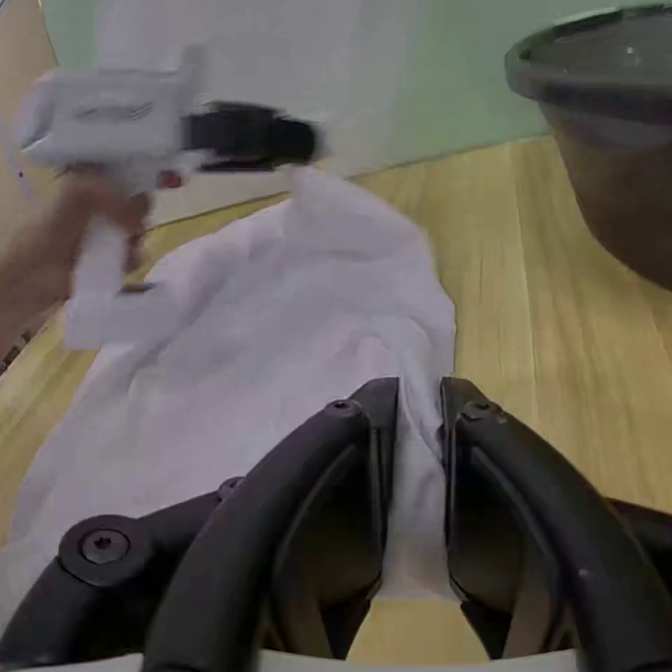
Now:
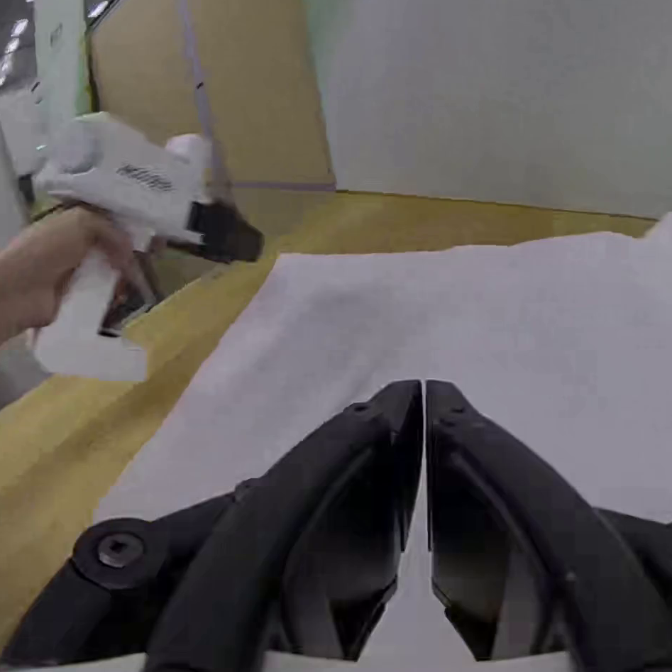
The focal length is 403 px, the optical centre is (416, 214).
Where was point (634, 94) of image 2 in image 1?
[295, 76]
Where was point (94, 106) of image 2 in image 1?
out of view
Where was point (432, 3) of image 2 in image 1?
[140, 56]
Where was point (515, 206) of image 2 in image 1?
[247, 201]
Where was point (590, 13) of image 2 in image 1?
[243, 22]
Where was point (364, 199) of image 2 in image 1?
[148, 232]
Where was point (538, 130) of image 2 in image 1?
hidden
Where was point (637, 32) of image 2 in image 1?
[281, 24]
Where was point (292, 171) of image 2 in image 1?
hidden
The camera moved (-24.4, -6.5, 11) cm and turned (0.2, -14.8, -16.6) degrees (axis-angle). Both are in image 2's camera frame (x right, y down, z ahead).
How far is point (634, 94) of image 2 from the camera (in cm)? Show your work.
Same point in image 1: (295, 76)
Lens distortion: too large to triangulate
Estimated depth ≈ 44.9 cm
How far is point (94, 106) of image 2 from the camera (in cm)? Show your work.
Same point in image 1: out of view, so can't triangulate
Estimated depth ≈ 136.9 cm
